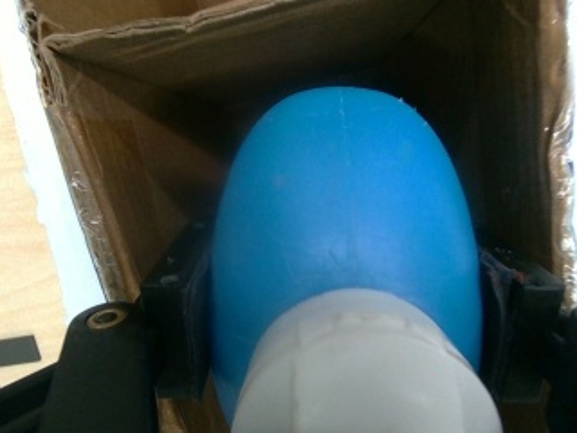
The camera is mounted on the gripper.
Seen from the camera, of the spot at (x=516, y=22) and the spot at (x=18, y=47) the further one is the spot at (x=18, y=47).
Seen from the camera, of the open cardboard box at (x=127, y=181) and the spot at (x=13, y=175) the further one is the spot at (x=13, y=175).
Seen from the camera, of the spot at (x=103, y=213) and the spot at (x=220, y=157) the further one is the spot at (x=220, y=157).
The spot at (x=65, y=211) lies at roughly 263 mm from the camera.
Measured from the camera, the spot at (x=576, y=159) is 230 mm away.
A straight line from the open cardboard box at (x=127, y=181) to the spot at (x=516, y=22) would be 94 mm long.
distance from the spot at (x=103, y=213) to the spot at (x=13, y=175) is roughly 246 mm
